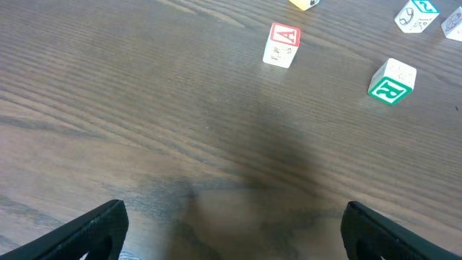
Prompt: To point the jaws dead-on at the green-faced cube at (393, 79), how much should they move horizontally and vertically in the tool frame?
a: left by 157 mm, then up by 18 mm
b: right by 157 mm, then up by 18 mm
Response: b

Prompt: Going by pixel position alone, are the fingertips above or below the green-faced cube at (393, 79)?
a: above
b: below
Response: b

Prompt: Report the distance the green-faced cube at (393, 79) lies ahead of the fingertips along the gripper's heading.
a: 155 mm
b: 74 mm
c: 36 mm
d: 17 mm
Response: a

